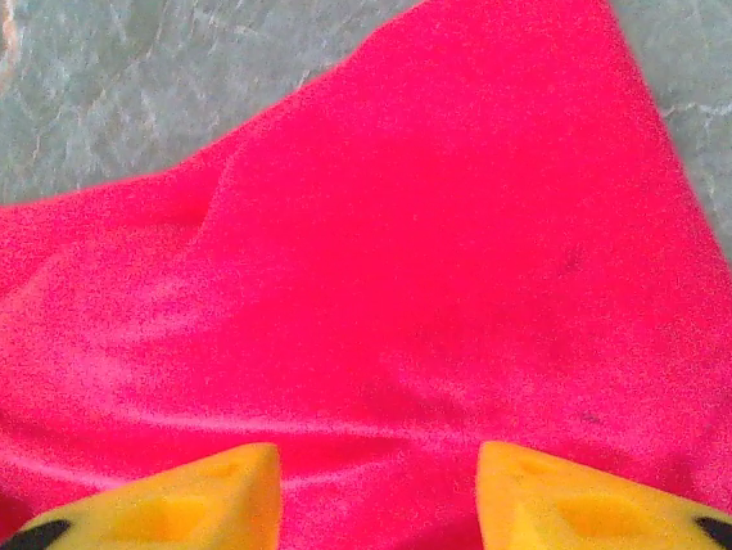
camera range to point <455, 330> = 4.9 in.
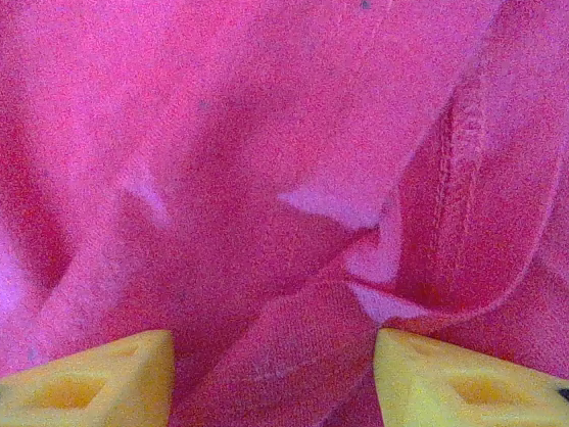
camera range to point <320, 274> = 3.6 in.
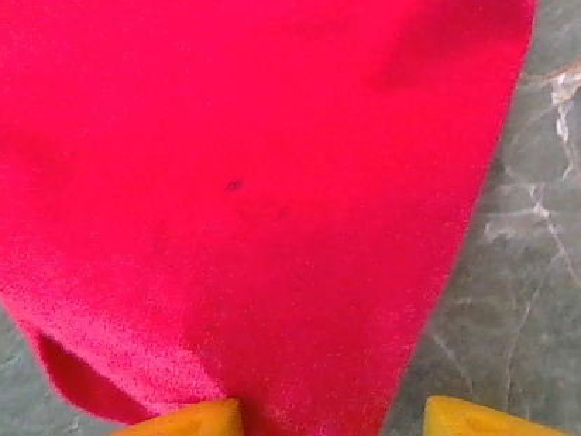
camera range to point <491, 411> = 3.2 in.
